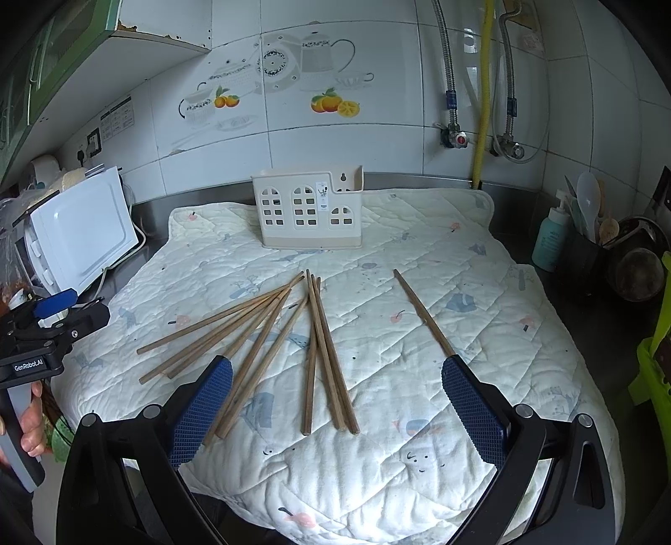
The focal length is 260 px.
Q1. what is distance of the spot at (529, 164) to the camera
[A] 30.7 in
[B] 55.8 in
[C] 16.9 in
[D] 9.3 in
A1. [C]

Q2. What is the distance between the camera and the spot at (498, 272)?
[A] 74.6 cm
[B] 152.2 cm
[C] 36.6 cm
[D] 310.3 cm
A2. [C]

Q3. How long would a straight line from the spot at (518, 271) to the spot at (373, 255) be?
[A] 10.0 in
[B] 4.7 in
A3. [A]

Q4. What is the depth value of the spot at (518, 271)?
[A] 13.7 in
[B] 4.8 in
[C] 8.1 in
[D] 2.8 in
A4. [A]

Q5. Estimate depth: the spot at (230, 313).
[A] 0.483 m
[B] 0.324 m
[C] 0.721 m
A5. [B]

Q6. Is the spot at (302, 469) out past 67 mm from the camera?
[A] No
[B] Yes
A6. [B]

